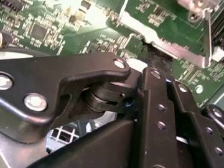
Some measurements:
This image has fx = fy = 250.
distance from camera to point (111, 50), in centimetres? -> 20.8 centimetres
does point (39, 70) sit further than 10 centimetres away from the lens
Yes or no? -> No
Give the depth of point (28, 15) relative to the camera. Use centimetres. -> 19.8 centimetres
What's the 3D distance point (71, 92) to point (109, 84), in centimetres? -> 2.2 centimetres
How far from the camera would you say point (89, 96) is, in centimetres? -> 11.5 centimetres
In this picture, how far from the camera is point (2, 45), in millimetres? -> 194 millimetres
